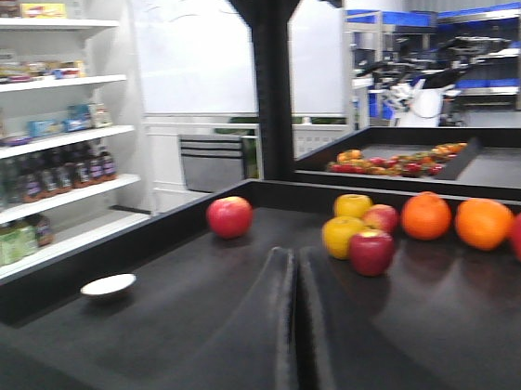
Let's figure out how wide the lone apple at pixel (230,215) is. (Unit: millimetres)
Looks like 97 mm.

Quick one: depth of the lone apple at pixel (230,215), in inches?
Around 38.4 in.

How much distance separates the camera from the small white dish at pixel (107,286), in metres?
The camera is 0.761 m from the small white dish at pixel (107,286).

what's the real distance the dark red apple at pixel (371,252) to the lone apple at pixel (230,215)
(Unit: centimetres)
Looks like 33.9 cm.

